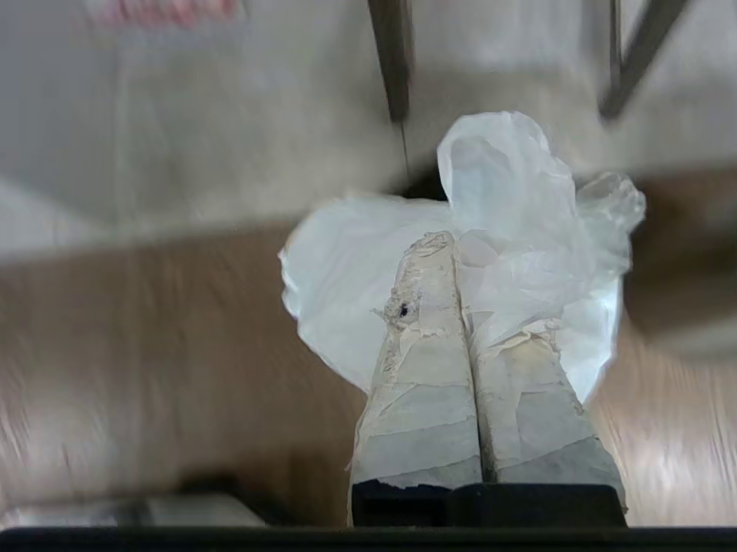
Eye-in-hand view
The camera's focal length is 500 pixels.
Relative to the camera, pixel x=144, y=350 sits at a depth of 0.842 m.
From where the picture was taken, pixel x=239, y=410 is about 0.799 m away.
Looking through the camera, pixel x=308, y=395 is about 0.788 m away.
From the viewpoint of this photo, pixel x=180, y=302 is 0.852 m away.
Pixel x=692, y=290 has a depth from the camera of 0.588 m.
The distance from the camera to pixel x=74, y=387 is 0.847 m.
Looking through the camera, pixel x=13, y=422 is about 0.849 m away.
